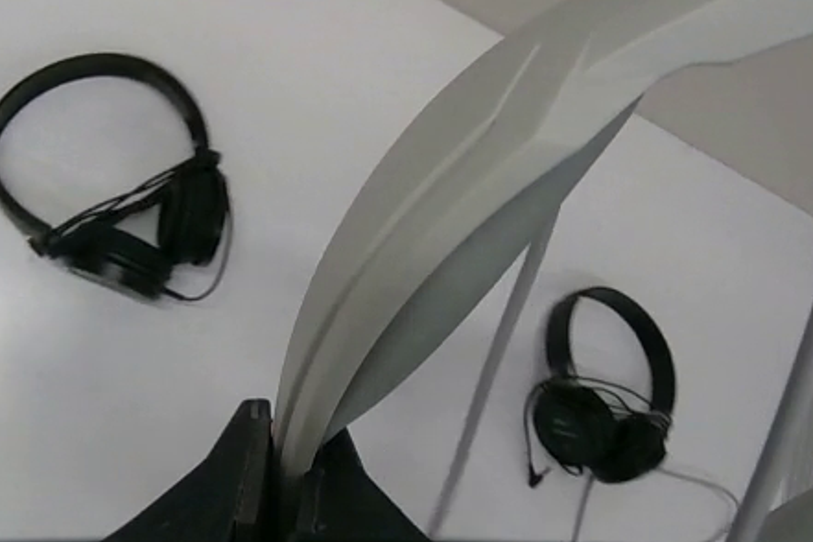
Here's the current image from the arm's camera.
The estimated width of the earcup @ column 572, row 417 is 69mm.
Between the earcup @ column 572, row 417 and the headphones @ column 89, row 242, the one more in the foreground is the headphones.
